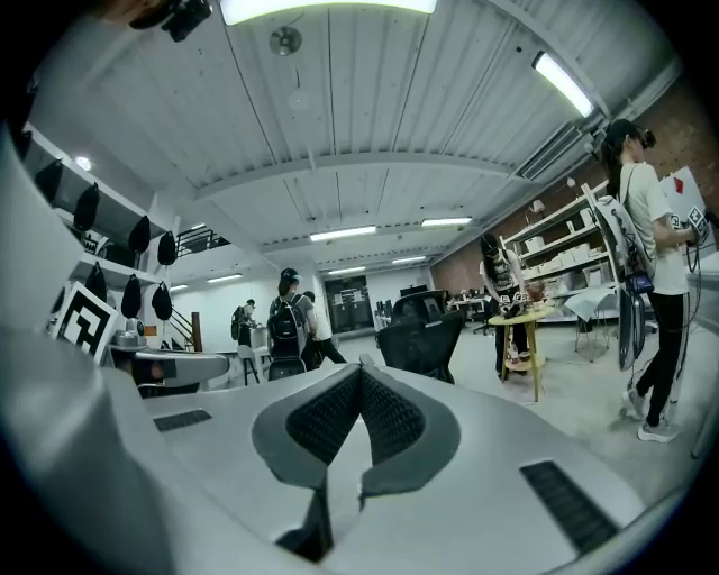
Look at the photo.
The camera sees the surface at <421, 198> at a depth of 2.933 metres.
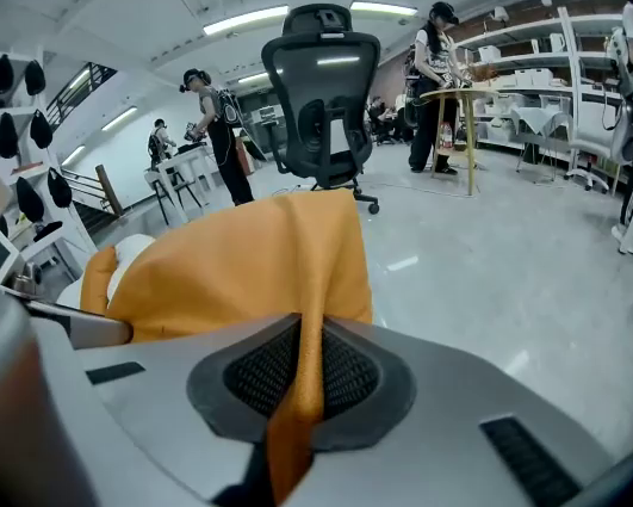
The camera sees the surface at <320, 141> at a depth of 0.772 metres.
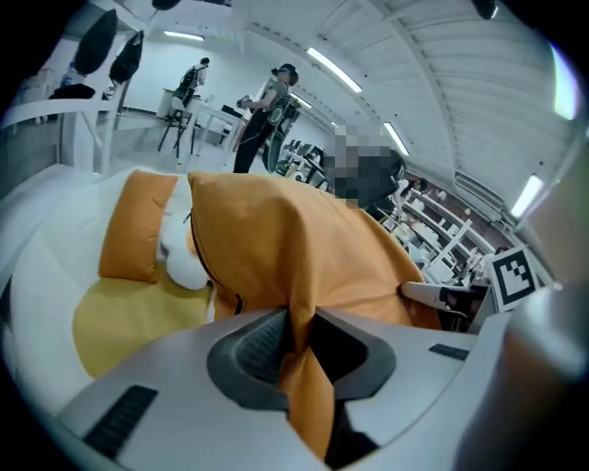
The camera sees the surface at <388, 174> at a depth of 0.813 metres.
